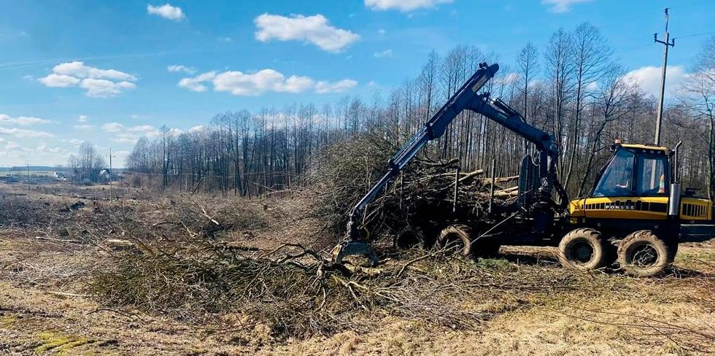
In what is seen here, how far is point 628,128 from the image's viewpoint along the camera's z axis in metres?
31.4

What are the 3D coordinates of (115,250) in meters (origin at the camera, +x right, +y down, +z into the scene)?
(-4.48, 1.34, 8.48)

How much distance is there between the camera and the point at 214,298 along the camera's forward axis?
6.36m

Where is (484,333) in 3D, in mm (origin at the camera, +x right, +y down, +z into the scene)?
(1505, 1843, 5449)

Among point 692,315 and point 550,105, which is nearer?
point 692,315

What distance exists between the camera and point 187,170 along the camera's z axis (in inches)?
2429

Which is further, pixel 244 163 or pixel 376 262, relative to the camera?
pixel 244 163

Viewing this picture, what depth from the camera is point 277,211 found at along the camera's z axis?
13078 millimetres

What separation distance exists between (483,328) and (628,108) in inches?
1023

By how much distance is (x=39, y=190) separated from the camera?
39.4 meters

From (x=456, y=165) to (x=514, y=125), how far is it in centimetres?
171

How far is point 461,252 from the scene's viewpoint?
9586 mm

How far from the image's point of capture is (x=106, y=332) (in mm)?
5199

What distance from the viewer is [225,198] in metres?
25.2

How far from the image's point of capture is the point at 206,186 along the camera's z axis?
175ft

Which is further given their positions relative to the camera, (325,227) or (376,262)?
(325,227)

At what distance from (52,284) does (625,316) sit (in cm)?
870

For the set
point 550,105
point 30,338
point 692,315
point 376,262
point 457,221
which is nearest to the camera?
point 30,338

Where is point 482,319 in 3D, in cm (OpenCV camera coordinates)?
(162, 183, 595)

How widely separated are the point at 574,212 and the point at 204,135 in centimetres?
5591

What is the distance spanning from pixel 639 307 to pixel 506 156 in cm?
2639

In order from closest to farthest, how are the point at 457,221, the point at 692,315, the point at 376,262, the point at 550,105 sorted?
the point at 692,315 < the point at 376,262 < the point at 457,221 < the point at 550,105

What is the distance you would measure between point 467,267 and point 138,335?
556 centimetres
